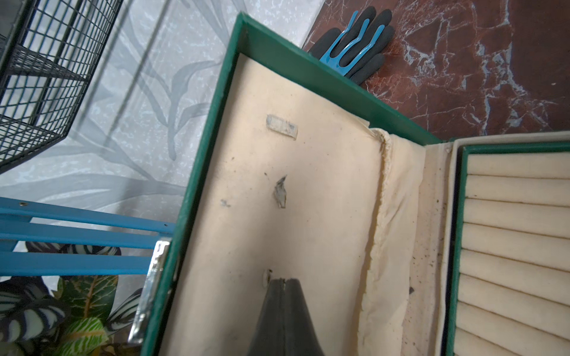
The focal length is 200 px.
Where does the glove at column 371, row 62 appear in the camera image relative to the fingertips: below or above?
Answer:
above
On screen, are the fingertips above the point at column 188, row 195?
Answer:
no
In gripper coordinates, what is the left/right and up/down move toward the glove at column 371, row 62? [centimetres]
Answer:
right by 12.1 centimetres, up by 9.6 centimetres
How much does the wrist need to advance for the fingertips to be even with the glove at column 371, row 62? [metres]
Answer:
0.251 metres
